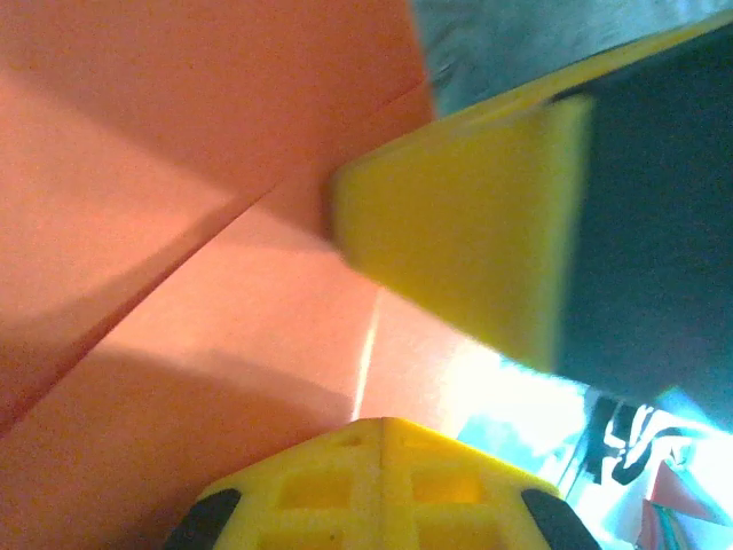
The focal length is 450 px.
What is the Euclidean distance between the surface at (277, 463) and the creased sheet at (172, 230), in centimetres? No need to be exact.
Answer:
4
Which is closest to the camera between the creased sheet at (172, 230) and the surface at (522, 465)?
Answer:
creased sheet at (172, 230)
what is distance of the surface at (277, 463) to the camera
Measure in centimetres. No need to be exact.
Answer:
7
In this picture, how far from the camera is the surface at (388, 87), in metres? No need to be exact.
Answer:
0.08
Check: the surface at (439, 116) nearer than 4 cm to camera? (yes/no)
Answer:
no
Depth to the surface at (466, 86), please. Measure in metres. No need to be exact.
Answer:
0.10
